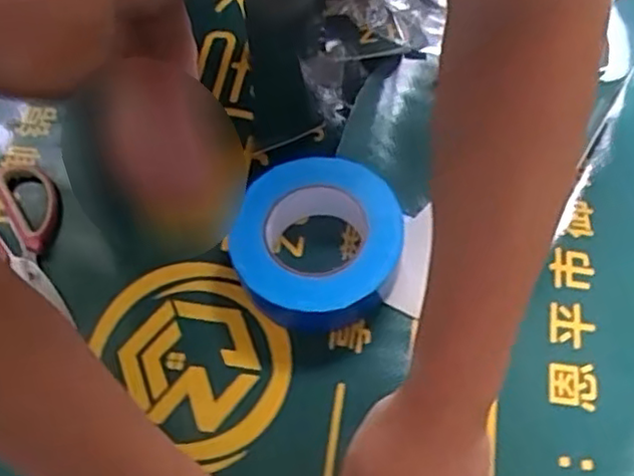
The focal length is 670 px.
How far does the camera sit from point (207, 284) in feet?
1.820

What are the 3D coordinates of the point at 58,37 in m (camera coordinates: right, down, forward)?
(-0.104, -0.080, 0.271)

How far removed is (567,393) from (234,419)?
250 millimetres

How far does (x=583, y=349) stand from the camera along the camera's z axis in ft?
1.690

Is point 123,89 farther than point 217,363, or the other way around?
point 123,89

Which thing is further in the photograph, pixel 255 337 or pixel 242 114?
pixel 242 114

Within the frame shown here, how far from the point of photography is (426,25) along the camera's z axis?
0.645 meters

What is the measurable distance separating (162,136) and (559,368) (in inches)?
15.14

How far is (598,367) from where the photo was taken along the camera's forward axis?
0.509m

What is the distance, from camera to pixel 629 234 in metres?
0.559

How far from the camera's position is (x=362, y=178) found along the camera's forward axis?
1.763ft

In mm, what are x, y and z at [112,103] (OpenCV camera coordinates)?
(-184, -121, 608)

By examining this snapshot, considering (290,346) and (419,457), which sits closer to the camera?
(419,457)

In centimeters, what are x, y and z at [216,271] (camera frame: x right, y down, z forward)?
(-8.4, 2.8, 56.0)

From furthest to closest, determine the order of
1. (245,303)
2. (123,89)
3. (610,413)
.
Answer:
1. (123,89)
2. (245,303)
3. (610,413)

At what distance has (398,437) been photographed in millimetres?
423

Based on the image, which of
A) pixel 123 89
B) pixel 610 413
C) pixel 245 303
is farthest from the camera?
pixel 123 89

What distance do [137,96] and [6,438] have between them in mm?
335

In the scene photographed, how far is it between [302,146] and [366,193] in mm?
115

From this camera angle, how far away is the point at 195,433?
505 millimetres

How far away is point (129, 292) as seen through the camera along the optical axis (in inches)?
21.50

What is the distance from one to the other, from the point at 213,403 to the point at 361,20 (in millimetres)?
390

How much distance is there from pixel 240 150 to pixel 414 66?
7.40 inches
